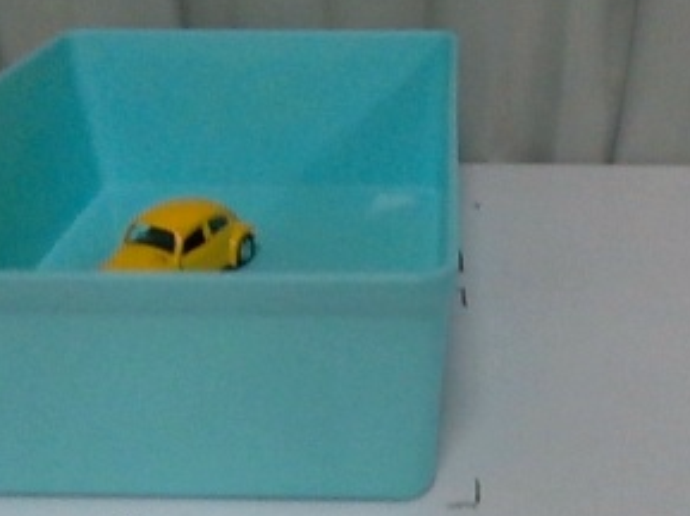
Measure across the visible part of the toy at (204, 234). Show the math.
Physical size ≈ 7.0 cm
Opposite edges: (125, 234), (254, 234)
Apparent size = 254 - 125 = 129 px
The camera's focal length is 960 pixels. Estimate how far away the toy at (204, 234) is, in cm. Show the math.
Distance = focal length · physical size / apparent size = 960 · 7.0 / 129 = 52.1 cm
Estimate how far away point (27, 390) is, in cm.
34.5
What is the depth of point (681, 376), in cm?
47.1
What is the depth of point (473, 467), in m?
0.403
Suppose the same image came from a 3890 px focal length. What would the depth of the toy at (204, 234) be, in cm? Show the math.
Distance = focal length · physical size / apparent size = 3890 · 7.0 / 129 = 211.1 cm
